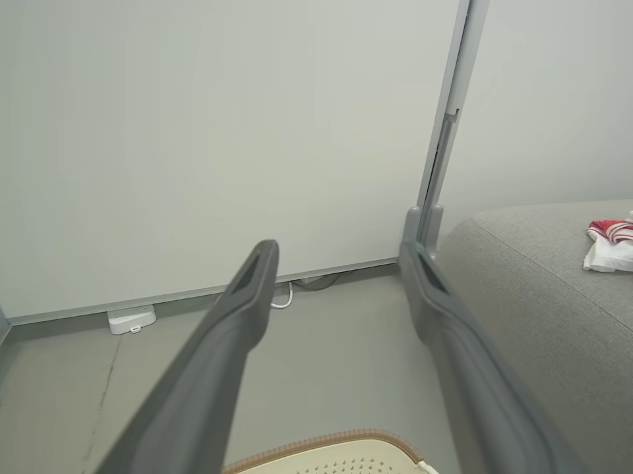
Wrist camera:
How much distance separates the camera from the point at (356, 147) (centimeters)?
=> 73.2
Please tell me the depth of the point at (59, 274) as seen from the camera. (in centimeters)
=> 67.6
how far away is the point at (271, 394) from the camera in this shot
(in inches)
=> 25.3
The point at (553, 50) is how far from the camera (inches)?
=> 29.4
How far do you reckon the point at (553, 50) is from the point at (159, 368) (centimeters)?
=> 120.8
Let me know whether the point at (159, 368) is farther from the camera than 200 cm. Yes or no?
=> No.
